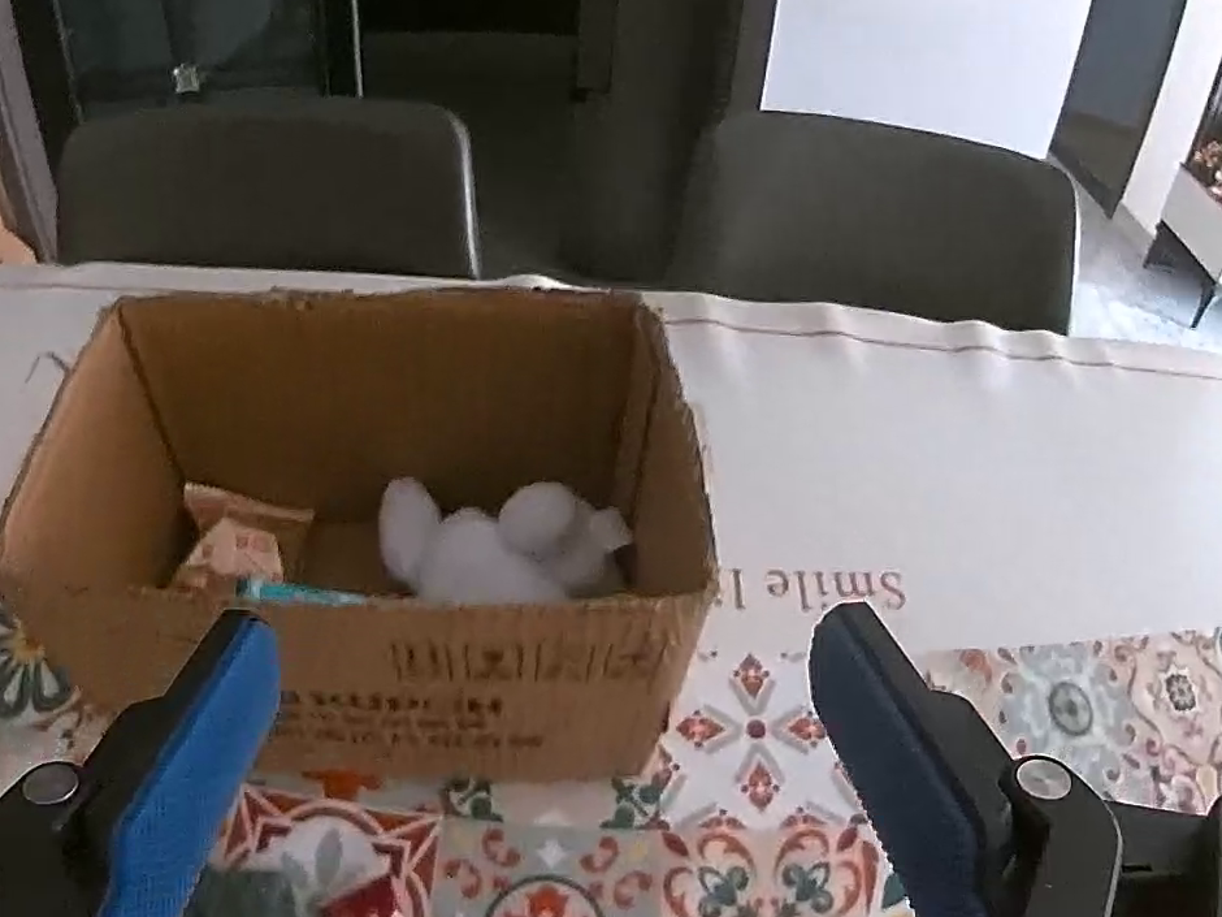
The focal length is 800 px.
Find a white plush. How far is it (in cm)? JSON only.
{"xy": [547, 546], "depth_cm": 33.3}
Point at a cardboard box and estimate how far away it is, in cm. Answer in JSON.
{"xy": [287, 399], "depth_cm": 35.4}
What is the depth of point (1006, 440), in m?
0.486
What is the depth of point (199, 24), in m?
1.345
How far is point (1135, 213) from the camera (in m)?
2.264
